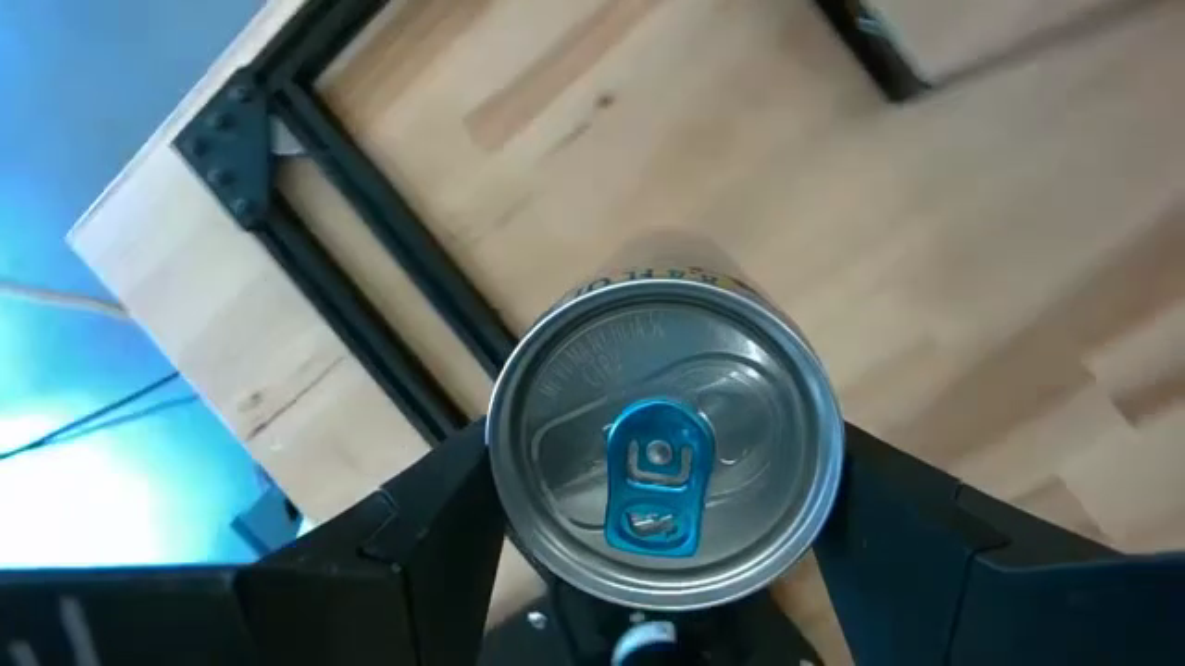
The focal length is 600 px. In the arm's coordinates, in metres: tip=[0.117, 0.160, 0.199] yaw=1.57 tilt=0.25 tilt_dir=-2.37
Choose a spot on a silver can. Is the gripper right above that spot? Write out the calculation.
Silver can: at (661, 454)
Where the gripper would land: (651, 442)
Error right in the image: about 0.004 m
Error up in the image: about 0.008 m
Image right, in the arm's axes = (cos(yaw), sin(yaw)) = (cos(1.57), sin(1.57)) = (0.001, 1.000)
Image up, in the arm's axes = (-sin(yaw), cos(yaw)) = (-1.000, 0.001)
Move = error right * image right + error up * image up = 0.004 * (0.001, 1.000) + 0.008 * (-1.000, 0.001) = (-0.008, 0.004) m
Goal = tip + move = (0.117, 0.160) + (-0.008, 0.004) = (0.109, 0.164) m
Length of the move = sqrt((-0.008)^2 + 0.004^2) = 0.009 m
Lined up (within 0.02 m)? 0.009 < 0.02, so yes
